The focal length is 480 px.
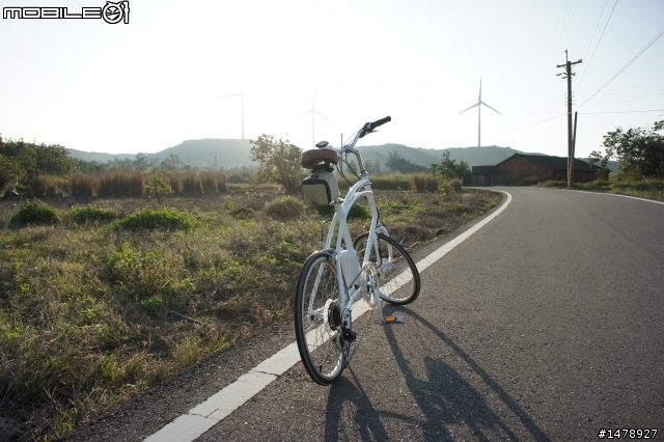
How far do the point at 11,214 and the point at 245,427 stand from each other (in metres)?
9.65

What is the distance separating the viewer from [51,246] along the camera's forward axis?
5887 mm

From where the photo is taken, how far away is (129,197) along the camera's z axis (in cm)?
1811

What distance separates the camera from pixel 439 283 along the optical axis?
4762mm

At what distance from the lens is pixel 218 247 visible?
5.93 m

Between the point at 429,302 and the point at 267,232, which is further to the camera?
the point at 267,232

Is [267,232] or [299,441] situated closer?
[299,441]

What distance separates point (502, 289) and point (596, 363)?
5.57ft

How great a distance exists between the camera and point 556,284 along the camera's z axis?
468cm

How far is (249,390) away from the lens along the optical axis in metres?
2.54

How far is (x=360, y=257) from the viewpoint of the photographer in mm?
3805

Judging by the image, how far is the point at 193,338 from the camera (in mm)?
3342

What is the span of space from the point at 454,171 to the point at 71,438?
5959 cm

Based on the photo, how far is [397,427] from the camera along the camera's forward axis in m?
2.19

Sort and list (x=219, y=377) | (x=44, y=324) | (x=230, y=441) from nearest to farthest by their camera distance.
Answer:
(x=230, y=441) → (x=219, y=377) → (x=44, y=324)

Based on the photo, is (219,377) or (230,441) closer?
(230,441)

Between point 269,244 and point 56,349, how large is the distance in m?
3.58

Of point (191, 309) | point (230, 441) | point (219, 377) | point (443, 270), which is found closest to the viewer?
point (230, 441)

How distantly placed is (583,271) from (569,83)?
40.3 metres

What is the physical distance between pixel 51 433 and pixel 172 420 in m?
0.54

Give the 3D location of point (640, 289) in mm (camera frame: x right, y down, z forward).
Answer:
(2816, 629, 4410)

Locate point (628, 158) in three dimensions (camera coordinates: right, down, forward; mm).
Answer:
(29431, -6237, 48031)

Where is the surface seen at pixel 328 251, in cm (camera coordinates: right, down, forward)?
(-2, 18, 280)
